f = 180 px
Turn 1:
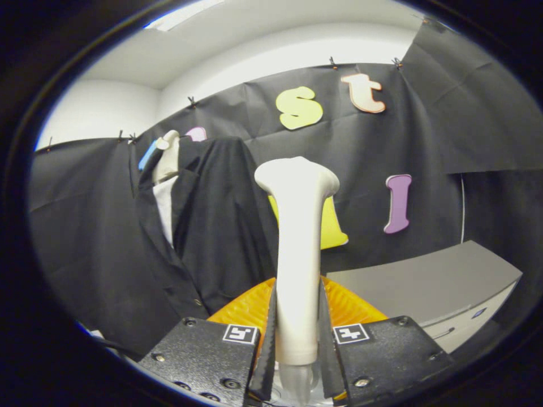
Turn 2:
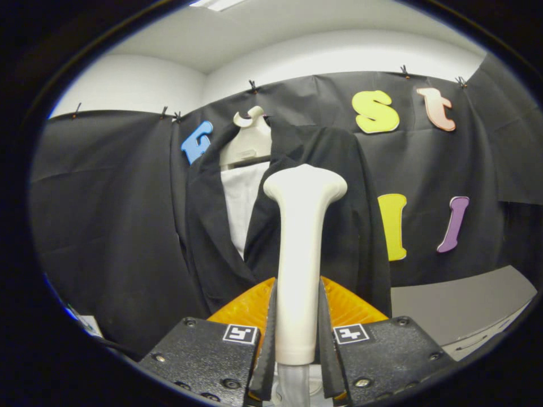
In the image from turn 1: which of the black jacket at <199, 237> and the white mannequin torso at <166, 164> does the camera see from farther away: white mannequin torso
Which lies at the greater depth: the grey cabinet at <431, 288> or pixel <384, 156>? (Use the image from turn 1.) pixel <384, 156>
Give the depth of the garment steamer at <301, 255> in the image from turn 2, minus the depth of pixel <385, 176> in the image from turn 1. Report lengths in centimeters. -60.2
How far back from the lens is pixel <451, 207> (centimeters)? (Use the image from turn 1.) 59.8
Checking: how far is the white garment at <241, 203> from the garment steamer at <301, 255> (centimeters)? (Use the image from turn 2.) 22.9
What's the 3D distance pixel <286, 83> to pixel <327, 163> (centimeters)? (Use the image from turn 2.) 84.0
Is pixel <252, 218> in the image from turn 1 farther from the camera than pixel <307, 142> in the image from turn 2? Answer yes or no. Yes
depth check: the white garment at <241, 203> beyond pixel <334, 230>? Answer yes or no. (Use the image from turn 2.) Yes
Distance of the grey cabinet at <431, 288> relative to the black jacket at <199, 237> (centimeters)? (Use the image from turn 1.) 56.6
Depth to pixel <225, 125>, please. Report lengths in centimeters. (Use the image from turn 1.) 89.1
